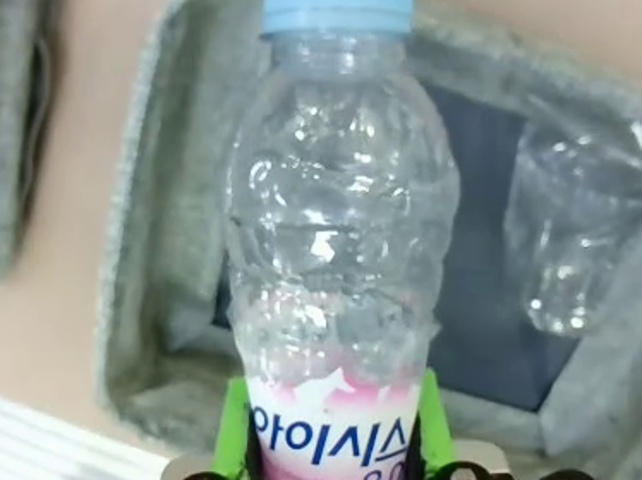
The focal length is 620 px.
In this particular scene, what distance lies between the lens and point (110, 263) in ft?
0.806

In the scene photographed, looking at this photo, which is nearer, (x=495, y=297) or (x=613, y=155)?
(x=613, y=155)

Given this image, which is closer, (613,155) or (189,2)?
(189,2)

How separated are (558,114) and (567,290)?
105 millimetres

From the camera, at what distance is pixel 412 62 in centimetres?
27.5

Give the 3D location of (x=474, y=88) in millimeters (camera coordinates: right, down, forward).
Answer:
(71, -70, 277)

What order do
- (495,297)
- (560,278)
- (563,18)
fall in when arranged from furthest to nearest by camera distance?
(495,297), (560,278), (563,18)

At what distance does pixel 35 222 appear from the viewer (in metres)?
0.333

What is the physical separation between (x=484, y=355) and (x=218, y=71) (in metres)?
0.209

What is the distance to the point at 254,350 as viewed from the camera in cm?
11.8

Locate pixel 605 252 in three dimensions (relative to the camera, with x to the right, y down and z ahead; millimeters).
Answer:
(139, 6, 286)

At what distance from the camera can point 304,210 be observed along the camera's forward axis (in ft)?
0.349

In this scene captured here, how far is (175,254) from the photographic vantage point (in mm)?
318

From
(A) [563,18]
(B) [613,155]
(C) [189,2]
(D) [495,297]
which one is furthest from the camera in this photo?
(D) [495,297]

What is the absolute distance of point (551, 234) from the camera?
28.5 centimetres

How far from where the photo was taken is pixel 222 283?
331 mm

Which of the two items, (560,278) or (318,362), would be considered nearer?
(318,362)

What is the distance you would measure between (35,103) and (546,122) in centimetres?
24.2

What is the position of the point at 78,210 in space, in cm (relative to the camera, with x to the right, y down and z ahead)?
(-13.3, -1.7, 32.8)

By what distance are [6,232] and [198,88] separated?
0.127m

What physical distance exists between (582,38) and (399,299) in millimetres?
228

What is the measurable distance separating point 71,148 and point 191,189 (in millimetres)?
74

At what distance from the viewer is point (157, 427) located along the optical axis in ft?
0.953
